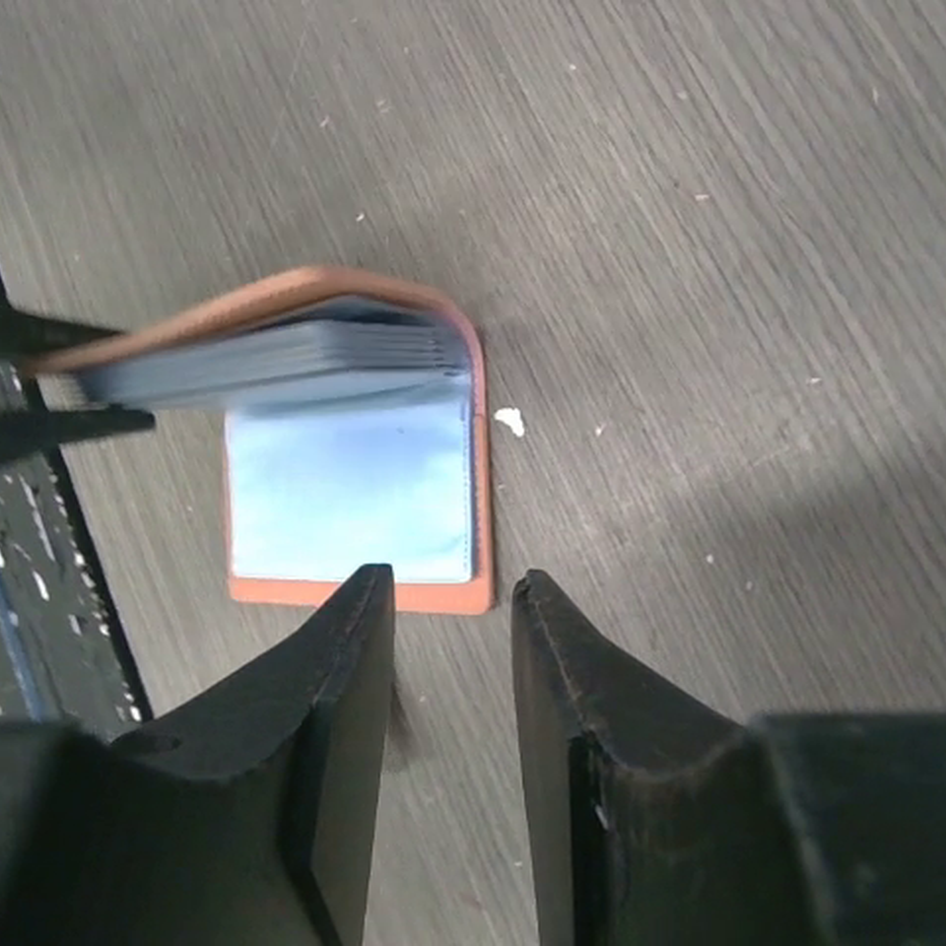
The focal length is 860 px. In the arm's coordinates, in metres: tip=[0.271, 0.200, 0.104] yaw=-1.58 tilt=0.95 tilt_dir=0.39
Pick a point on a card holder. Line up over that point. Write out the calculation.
Card holder: pixel (355, 438)
Where the gripper would land: (615, 543)
Offset right in the image ≈ -0.085 m
Offset up in the image ≈ 0.029 m
Image right, in the arm's axes = (cos(yaw), sin(yaw)) = (cos(-1.58), sin(-1.58)) = (-0.009, -1.000)
Image up, in the arm's axes = (-sin(yaw), cos(yaw)) = (1.000, -0.009)
Move = offset right × image right + offset up × image up = -0.085 × (-0.009, -1.000) + 0.029 × (1.000, -0.009) = (0.030, 0.085) m
Target = tip + move = (0.271, 0.200) + (0.030, 0.085) = (0.301, 0.285) m
Distance to move = √(0.030² + 0.085²) = 0.090 m
Lined up already (within 0.02 m)? 0.090 ≥ 0.02, so no
